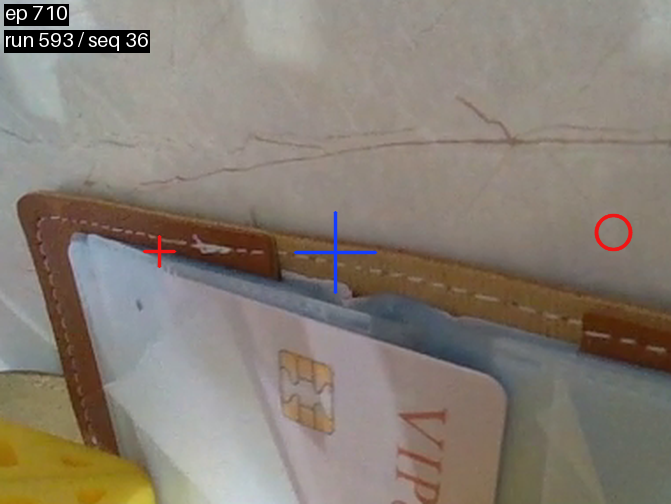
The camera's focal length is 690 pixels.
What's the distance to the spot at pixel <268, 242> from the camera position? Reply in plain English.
In camera coordinates, the spot at pixel <268, 242> has a depth of 9.6 centimetres.
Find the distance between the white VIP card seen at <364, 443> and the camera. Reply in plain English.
The image puts the white VIP card seen at <364, 443> at a depth of 8.9 centimetres.
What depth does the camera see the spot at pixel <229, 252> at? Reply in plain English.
Looking through the camera, the spot at pixel <229, 252> is about 10.0 centimetres away.
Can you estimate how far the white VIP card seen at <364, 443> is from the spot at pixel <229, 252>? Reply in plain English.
distance from the spot at pixel <229, 252> to the white VIP card seen at <364, 443> is roughly 3.3 centimetres
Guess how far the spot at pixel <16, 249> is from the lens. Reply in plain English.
Looking through the camera, the spot at pixel <16, 249> is about 14.4 centimetres away.
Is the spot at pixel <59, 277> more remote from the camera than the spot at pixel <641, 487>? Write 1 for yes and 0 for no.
1
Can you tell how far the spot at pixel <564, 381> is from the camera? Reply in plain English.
The distance between the lens and the spot at pixel <564, 381> is 7.1 centimetres.
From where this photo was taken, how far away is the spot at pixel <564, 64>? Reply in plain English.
In camera coordinates, the spot at pixel <564, 64> has a depth of 7.0 centimetres.
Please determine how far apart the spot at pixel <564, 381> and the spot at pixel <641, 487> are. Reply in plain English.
distance from the spot at pixel <564, 381> to the spot at pixel <641, 487> is roughly 1.4 centimetres
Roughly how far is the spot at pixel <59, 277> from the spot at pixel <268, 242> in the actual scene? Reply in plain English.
Straight-line distance, the spot at pixel <59, 277> to the spot at pixel <268, 242>: 5.2 centimetres.
